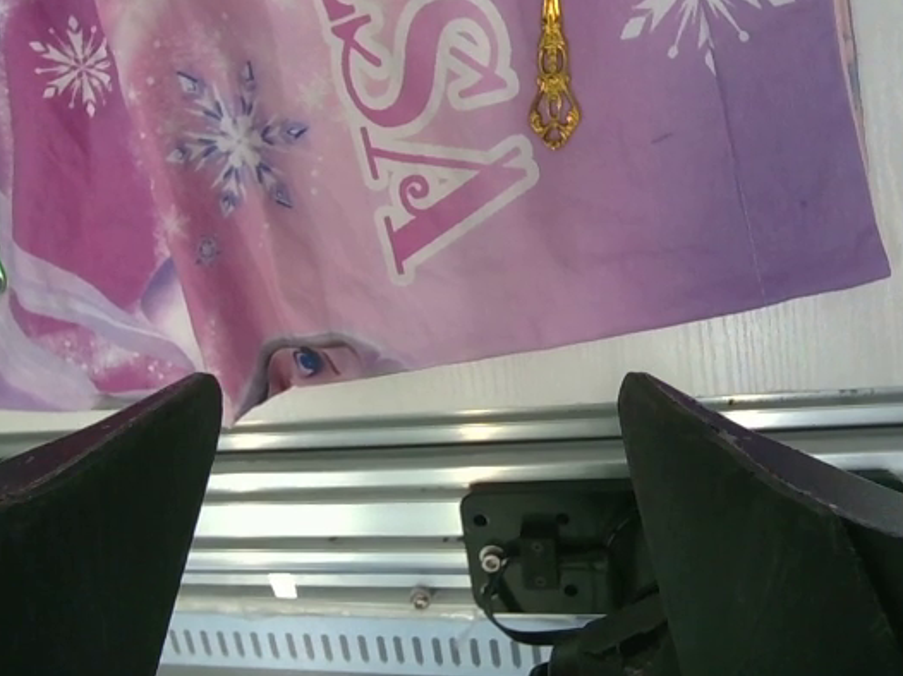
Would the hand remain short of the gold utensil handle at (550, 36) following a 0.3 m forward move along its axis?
No
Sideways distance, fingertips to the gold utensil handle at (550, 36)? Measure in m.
Right 0.051 m
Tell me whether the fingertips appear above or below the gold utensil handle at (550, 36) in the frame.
Below
